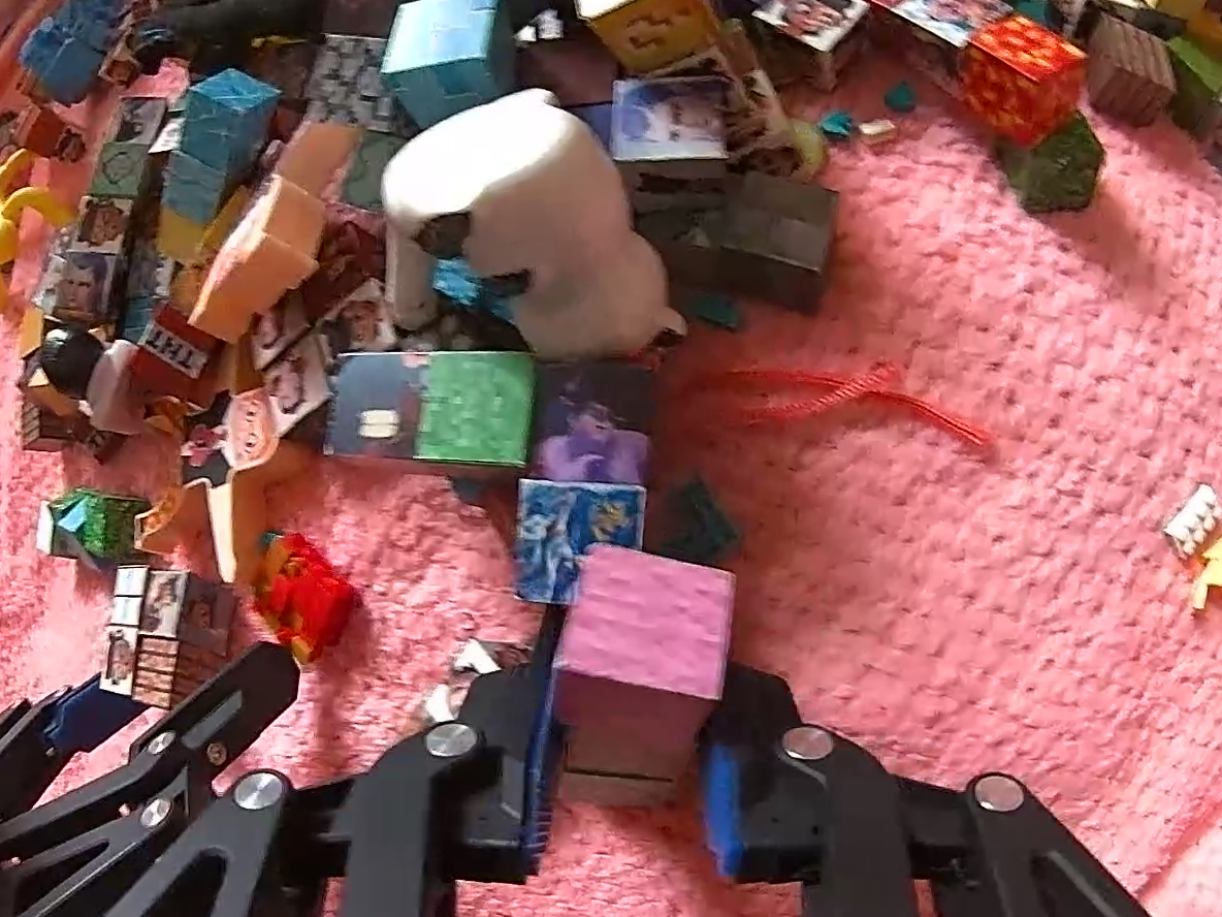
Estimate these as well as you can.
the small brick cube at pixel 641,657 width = 2 centimeters.
